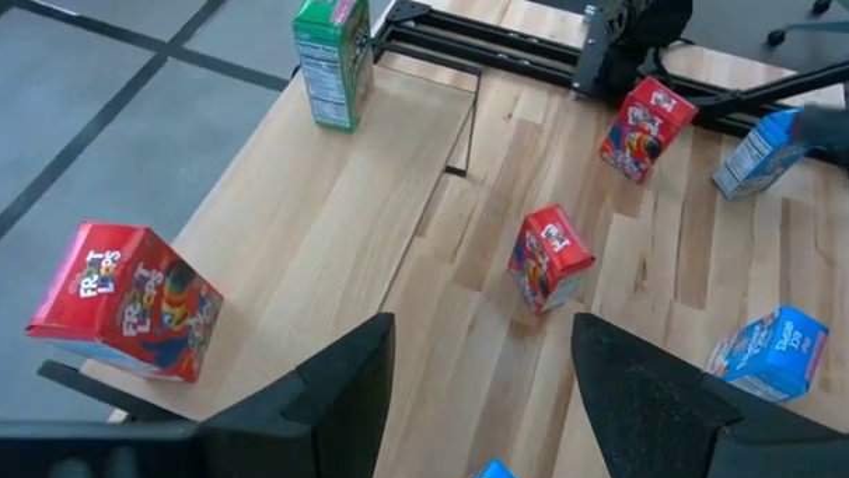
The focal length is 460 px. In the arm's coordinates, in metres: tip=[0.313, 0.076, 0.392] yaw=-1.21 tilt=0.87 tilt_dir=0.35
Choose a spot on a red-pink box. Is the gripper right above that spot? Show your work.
Red-pink box: at (125, 300)
Spot straight below the gripper: (452, 473)
Error right in the picture ≈ -0.197 m
Error up in the picture ≈ 0.070 m
Picture right, in the arm's axes = (cos(yaw), sin(yaw)) = (cos(-1.21), sin(-1.21)) = (0.353, -0.936)
Picture up, in the arm's axes = (-sin(yaw), cos(yaw)) = (0.936, 0.353)
Move = error right * picture right + error up * picture up = -0.197 * (0.353, -0.936) + 0.070 * (0.936, 0.353) = (-0.004, 0.209) m
New position = tip + move = (0.313, 0.076) + (-0.004, 0.209) = (0.309, 0.285) m
Length of the move = sqrt((-0.004)^2 + 0.209^2) = 0.209 m
Lined up (within 0.02 m)? 0.209 >= 0.02, so no
